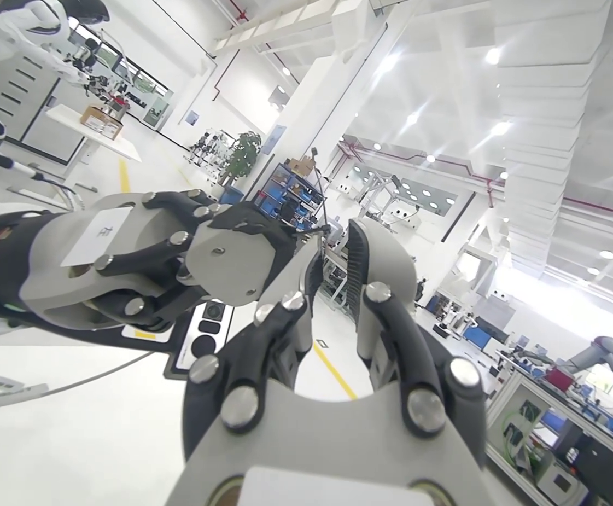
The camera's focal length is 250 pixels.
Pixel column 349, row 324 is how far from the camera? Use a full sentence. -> The depth of pixel column 349, row 324 is 384.4 centimeters.
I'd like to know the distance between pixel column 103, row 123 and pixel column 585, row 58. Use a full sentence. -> The distance from pixel column 103, row 123 to pixel column 585, row 58 is 981.7 centimeters.
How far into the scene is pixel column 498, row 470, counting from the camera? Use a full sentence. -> The range from the camera to pixel column 498, row 470 is 231.4 centimeters.
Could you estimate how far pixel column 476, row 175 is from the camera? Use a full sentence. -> Measured from the camera, pixel column 476, row 175 is 1102.8 centimeters away.
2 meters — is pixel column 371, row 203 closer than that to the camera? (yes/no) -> no
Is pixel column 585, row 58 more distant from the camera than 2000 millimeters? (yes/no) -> yes
